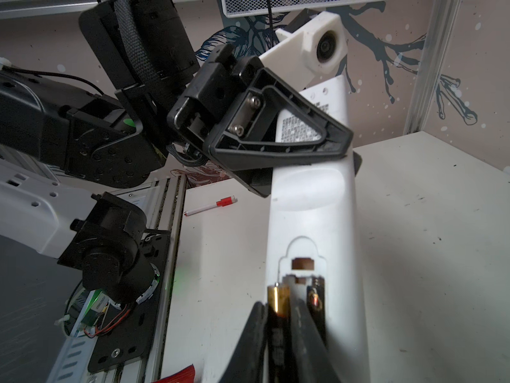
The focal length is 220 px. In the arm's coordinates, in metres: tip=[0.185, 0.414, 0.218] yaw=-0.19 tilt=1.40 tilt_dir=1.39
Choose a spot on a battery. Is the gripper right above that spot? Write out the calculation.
Battery: at (277, 300)
Spot straight below the gripper: (278, 311)
Gap right in the image ≈ 0.000 m
Gap up in the image ≈ 0.000 m
Image right, in the arm's axes = (cos(yaw), sin(yaw)) = (cos(-0.19), sin(-0.19)) = (0.982, -0.189)
Image up, in the arm's axes = (-sin(yaw), cos(yaw)) = (0.189, 0.982)
Move = gap right × image right + gap up × image up = 0.000 × (0.982, -0.189) + 0.000 × (0.189, 0.982) = (0.000, 0.000) m
New position = tip + move = (0.185, 0.414) + (0.000, 0.000) = (0.185, 0.414) m
Length of the move = √(0.000² + 0.000²) = 0.000 m
Lined up (within 0.02 m)? 0.000 < 0.02, so yes
